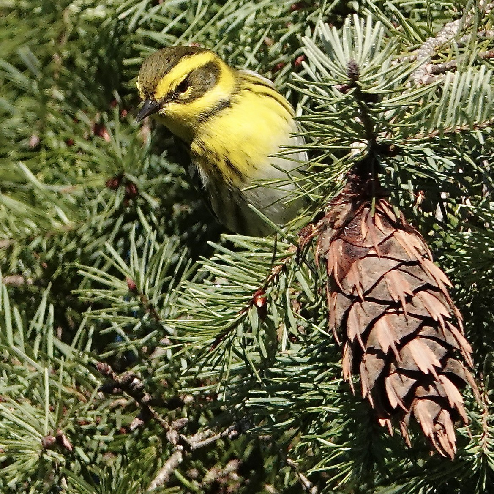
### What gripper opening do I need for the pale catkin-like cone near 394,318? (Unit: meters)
About 0.027 m across.

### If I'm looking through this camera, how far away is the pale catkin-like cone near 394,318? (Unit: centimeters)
The pale catkin-like cone near 394,318 sits about 20.9 cm away.

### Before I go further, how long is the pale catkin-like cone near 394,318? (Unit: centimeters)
6.4 cm, roughly.

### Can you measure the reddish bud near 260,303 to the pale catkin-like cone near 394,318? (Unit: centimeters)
My estimate is 3.3 cm.

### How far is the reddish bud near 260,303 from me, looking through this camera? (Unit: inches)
Its depth is about 8.7 in.

